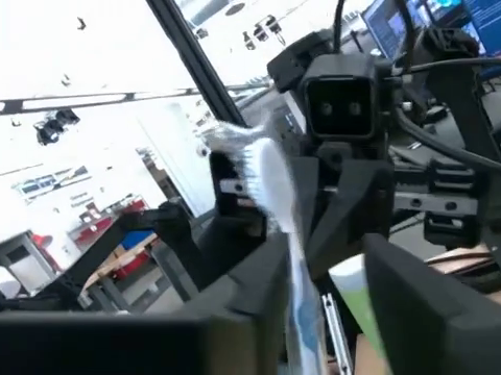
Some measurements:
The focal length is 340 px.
Input: Side of the toothbrush at x=269, y=181 with respect to the end effector: left or right?
Output: Hmm, left.
